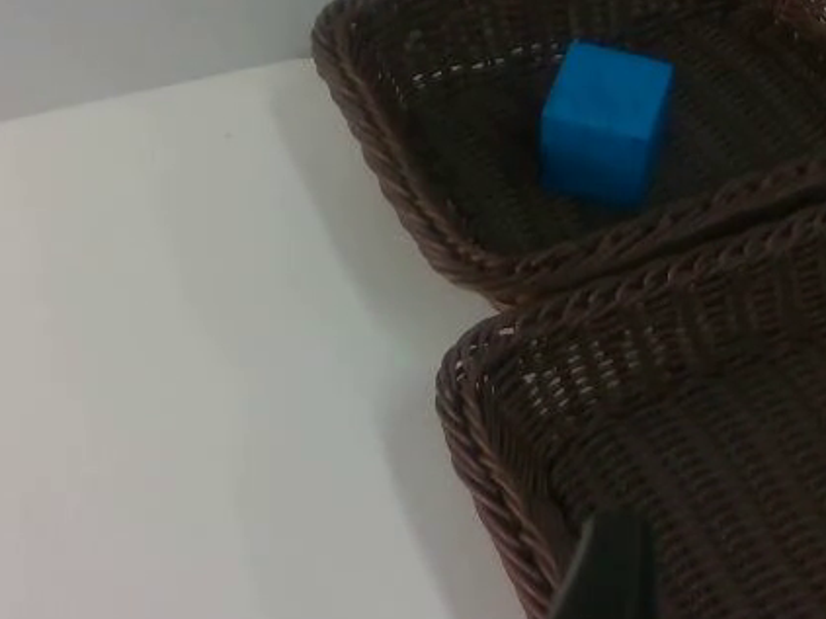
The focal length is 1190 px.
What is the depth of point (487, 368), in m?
0.454
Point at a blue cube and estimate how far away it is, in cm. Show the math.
Position in the image: (604, 120)
Opposite edges: (583, 198), (620, 50)
Span in the image = √((620 − 583)² + (198 − 50)²) = 153 px
Real span ≈ 7.0 cm
Depth = focal length × real span / span in the image = 1190 × 7.0 / 153 = 54.4 cm
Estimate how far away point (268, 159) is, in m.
0.595
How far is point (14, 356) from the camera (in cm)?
51.5
